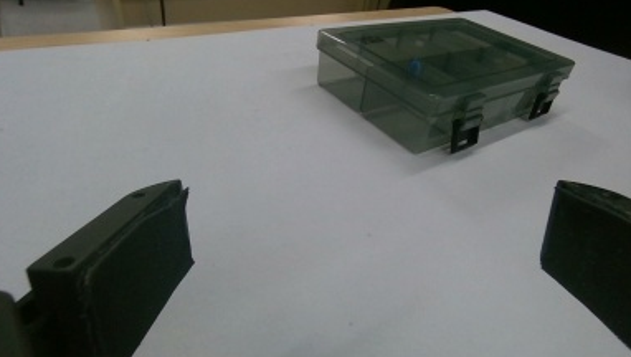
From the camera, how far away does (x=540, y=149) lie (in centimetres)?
28.1

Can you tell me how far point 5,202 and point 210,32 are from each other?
1.135 ft

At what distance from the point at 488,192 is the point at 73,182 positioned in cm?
24.7

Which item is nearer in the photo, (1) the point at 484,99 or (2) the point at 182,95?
(1) the point at 484,99

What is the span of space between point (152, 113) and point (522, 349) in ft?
0.866

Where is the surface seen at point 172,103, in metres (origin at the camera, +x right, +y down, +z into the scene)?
(-0.108, -0.057, 0.276)

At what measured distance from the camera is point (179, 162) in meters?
0.222

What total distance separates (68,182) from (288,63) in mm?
229

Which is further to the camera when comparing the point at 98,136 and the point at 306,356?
the point at 98,136

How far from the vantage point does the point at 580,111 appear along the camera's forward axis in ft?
1.145

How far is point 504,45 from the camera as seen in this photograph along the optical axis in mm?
360

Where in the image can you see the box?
[445,80]

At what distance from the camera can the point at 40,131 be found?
0.755 ft

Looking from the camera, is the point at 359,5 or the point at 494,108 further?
the point at 359,5

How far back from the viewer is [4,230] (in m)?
0.168

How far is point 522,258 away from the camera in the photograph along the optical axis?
188 mm

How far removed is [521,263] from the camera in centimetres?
18.5

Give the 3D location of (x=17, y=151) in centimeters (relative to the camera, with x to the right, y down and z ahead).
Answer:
(-17.3, -1.6, 21.3)
